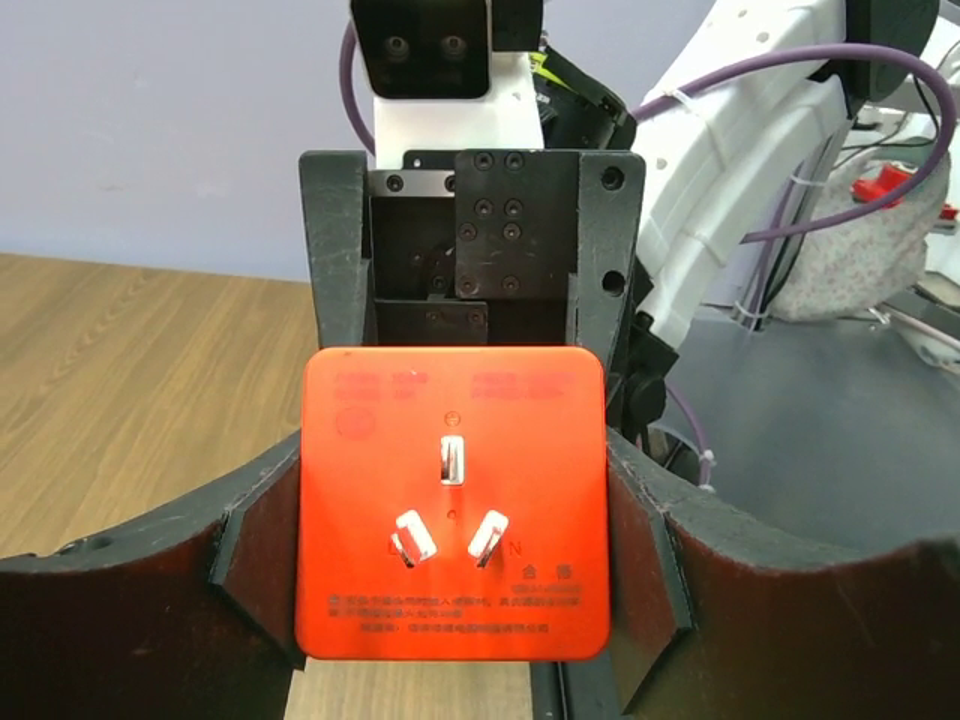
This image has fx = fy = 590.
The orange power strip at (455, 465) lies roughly 3 cm from the fingertips.
